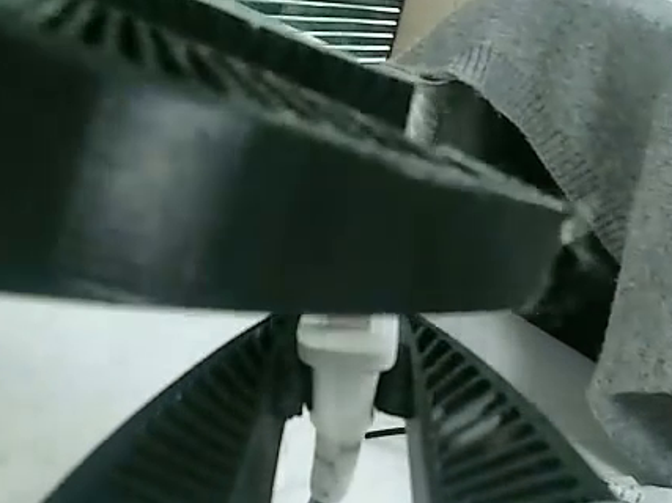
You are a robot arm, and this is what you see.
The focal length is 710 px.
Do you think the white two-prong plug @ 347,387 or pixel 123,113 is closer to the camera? Should be pixel 123,113.
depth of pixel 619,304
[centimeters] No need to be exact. About 38 centimeters.
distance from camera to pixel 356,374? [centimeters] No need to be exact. Looks like 12 centimeters.
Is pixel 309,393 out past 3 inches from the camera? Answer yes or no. Yes
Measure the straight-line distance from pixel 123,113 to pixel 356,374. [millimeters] About 70 millimeters apart.
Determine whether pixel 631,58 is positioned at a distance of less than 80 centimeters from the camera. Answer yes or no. Yes
